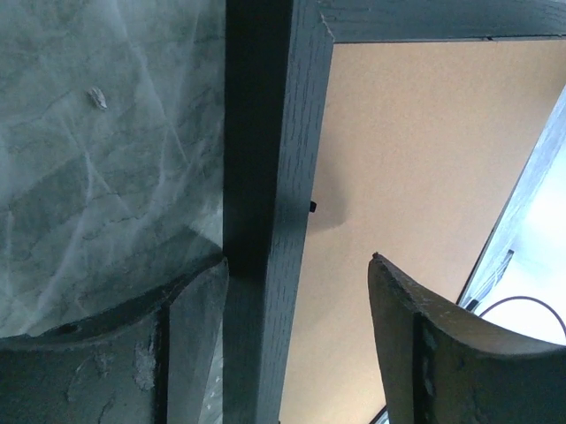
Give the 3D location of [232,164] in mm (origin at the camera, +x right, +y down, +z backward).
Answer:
(-16, -16, -128)

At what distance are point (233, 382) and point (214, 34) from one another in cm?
14.9

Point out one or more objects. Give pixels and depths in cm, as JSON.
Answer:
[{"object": "board", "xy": [432, 132], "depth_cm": 18.0}]

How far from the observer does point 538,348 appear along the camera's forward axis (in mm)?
57

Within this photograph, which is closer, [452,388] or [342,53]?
[452,388]

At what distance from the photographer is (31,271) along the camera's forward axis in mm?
104

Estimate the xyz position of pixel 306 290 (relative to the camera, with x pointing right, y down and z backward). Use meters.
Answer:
(0.011, 0.035, -0.169)

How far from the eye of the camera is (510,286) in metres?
0.846

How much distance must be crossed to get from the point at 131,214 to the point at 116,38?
1.90 inches

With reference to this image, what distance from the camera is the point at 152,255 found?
12.9 cm

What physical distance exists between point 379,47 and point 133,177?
0.285 feet

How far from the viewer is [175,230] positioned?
0.429 feet

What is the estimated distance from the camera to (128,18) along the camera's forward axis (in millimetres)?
91

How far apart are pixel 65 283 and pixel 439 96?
16.1 cm

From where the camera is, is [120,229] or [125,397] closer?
[125,397]

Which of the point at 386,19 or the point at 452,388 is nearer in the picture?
the point at 452,388

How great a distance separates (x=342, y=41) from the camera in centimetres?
10.9

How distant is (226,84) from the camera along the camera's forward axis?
0.116m
